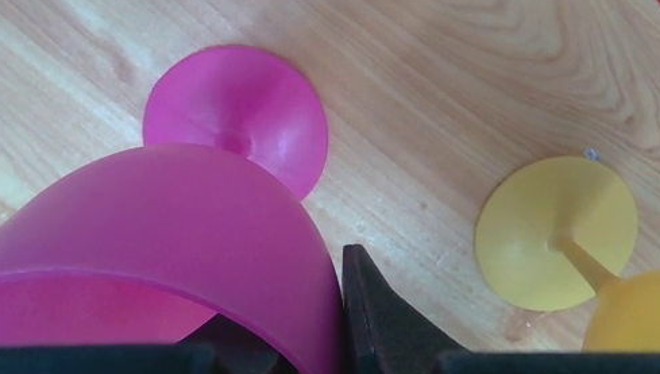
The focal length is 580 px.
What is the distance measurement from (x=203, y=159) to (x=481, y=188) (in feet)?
0.524

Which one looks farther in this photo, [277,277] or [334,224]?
[334,224]

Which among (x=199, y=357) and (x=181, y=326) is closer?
(x=199, y=357)

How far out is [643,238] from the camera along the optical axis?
265 mm

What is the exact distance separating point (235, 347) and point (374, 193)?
175 millimetres

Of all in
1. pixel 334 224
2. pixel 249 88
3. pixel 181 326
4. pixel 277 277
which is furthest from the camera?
pixel 334 224

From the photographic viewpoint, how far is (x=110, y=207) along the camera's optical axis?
0.095 metres

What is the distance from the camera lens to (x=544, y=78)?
239mm

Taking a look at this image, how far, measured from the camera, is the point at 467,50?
23.4 centimetres

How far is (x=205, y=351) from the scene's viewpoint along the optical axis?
0.115 ft

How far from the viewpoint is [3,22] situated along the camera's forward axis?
0.724ft

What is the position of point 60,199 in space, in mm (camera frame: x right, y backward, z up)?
(-47, -100, -2)

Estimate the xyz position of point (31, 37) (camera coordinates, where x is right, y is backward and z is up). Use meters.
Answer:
(-0.115, -0.223, 0.058)

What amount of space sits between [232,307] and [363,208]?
0.173 metres

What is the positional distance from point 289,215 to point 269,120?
0.116 m

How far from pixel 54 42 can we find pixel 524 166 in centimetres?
19.8

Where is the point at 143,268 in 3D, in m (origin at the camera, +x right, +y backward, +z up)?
(-0.026, -0.080, -0.011)

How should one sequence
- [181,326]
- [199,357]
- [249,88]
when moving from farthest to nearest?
[249,88] → [181,326] → [199,357]

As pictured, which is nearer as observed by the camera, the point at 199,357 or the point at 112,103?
the point at 199,357

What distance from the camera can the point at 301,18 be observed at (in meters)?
0.227

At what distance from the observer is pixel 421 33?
231 mm

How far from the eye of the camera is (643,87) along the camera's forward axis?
24.2cm

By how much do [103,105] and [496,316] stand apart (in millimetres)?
197
